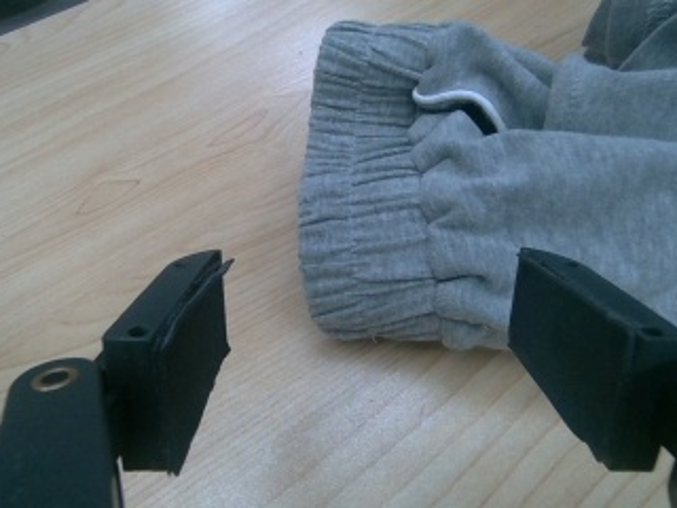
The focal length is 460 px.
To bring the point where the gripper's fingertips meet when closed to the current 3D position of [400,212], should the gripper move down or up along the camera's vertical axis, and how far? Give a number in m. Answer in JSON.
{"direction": "up", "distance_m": 0.020}

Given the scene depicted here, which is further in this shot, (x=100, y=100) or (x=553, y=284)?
(x=100, y=100)

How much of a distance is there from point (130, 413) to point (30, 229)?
0.572 ft

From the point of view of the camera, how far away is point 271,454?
147 mm

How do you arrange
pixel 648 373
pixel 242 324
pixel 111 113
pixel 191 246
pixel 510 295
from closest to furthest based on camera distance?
pixel 648 373 < pixel 510 295 < pixel 242 324 < pixel 191 246 < pixel 111 113

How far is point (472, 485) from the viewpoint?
13.9cm

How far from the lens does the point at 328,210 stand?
14.8cm

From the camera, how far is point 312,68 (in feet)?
0.840

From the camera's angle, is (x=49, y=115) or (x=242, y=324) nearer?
(x=242, y=324)

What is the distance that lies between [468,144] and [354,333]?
0.071 m

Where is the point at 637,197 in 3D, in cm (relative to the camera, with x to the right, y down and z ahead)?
(8.8, -1.7, 13.8)

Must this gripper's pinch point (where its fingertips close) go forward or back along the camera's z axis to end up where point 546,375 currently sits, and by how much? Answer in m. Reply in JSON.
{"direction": "back", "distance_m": 0.026}

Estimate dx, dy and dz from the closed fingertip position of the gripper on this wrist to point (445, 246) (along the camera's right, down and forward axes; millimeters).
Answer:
(27, -10, 25)

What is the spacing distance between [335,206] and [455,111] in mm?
59

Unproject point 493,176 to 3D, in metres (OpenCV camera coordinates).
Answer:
(0.046, -0.023, 0.139)

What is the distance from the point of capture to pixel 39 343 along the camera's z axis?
171 millimetres

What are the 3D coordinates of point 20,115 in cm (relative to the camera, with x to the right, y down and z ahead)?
(-17.7, -7.7, 24.7)

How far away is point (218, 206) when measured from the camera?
204 millimetres

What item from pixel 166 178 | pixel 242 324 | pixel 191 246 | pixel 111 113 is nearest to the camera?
pixel 242 324

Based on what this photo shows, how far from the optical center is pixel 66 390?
0.203 ft

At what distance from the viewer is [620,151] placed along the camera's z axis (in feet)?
0.454

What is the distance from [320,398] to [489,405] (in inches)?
2.20

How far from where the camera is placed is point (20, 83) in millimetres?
263

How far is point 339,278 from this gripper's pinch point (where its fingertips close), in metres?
0.031

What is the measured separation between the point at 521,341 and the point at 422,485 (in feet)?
0.229

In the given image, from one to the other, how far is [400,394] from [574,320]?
86 mm

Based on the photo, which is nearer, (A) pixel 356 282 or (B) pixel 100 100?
(A) pixel 356 282
